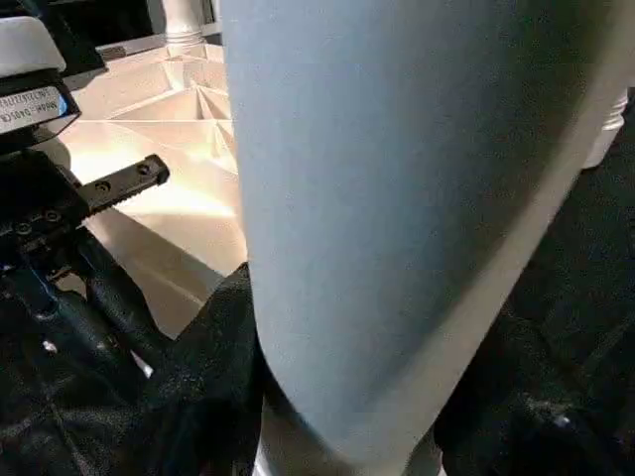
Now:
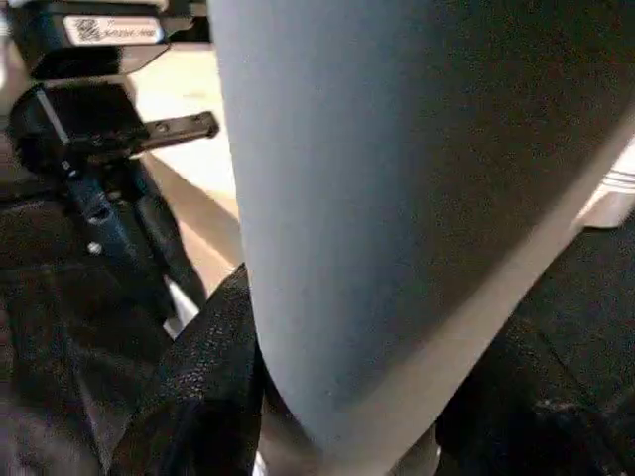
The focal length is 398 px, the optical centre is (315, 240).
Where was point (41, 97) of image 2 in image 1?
out of view
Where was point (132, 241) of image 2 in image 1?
[91, 324]
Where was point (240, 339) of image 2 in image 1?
on the gripper
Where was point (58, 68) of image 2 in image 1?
out of view
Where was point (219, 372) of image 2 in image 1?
on the gripper
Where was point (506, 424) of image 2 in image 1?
on the gripper
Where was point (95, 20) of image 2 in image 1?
out of view
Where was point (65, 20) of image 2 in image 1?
out of view
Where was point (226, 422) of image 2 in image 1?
on the gripper
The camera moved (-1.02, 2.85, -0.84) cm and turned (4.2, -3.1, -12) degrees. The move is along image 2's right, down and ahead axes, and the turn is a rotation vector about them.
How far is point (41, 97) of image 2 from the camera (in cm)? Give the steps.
In image 1: out of view, so can't triangulate
Depth by eye: about 17.5 cm
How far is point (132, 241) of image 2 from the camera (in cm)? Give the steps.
In image 1: (91, 324)
Lens distortion: small
Corrected for the turn = (91, 324) rotated by (-4.2, 3.1, 12) degrees = (100, 306)
Shift in y = 306 - 241 = 65 px
Pixels from centre = 306 - 240 = 66 px
Depth = (focal length * move down - pixels from centre * move ahead) / shift = (398 * 2.85 - 66 * (-0.84)) / 65 = (1134.3 - (-55.44)) / 65 = 1189.74 / 65 = 18.3 cm
